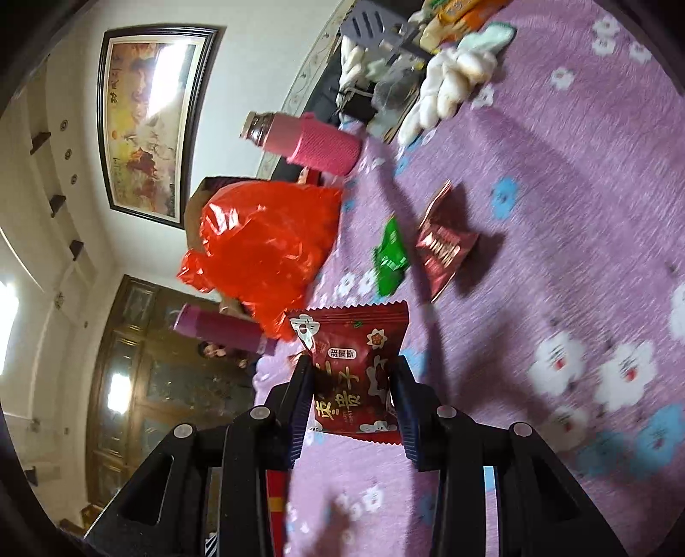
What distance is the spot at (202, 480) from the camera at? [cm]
5.3 cm
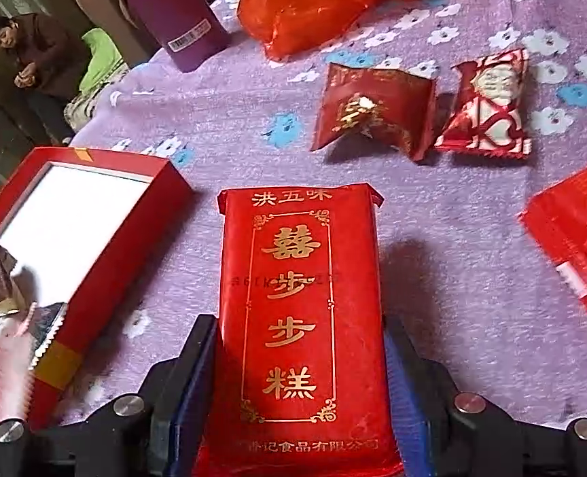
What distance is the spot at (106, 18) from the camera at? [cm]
113.6 cm
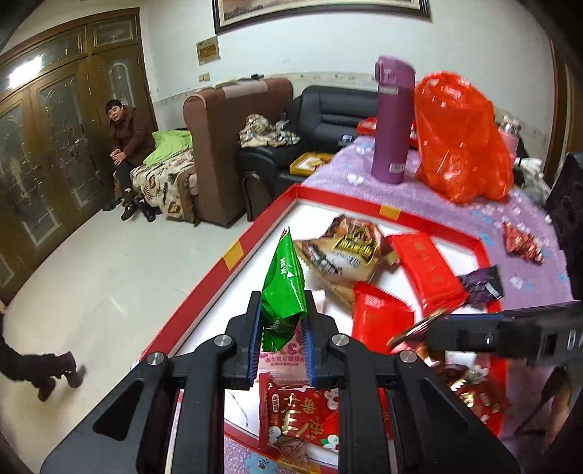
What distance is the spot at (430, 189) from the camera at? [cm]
33.4 cm
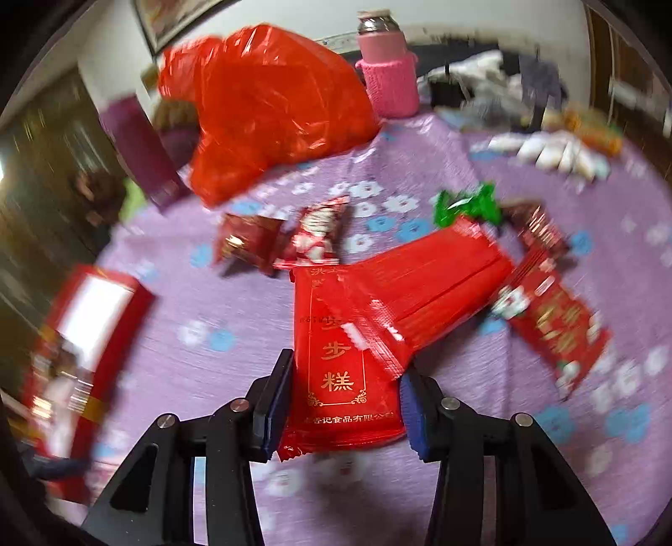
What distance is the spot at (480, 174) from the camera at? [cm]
19.6 cm
